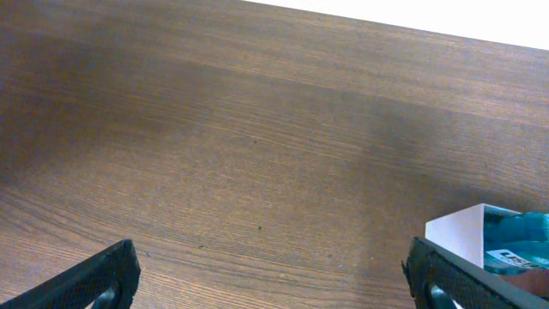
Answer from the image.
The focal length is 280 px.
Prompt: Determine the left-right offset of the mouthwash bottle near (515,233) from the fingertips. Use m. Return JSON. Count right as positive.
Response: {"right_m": 0.183}

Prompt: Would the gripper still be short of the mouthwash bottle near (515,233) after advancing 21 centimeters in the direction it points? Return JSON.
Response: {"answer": false}

